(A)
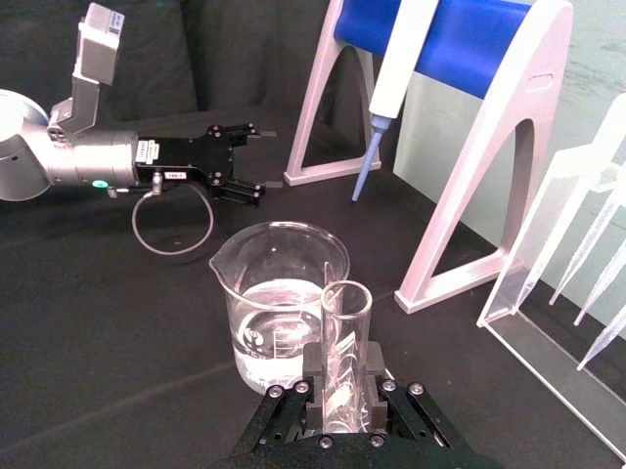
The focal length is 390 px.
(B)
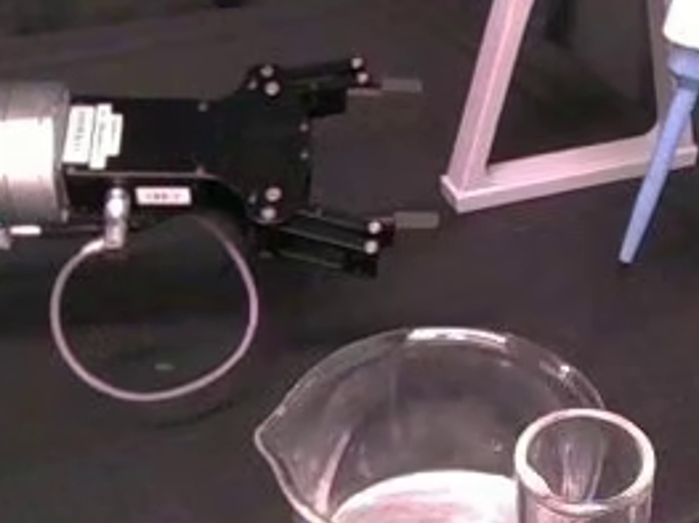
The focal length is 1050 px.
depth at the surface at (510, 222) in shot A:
409 mm
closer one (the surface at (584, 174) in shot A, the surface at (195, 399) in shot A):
The surface at (584, 174) in shot A
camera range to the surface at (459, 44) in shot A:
327 mm
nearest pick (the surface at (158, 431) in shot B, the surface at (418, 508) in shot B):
The surface at (418, 508) in shot B
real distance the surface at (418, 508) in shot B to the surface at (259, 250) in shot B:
130 mm
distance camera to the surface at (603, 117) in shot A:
593 mm
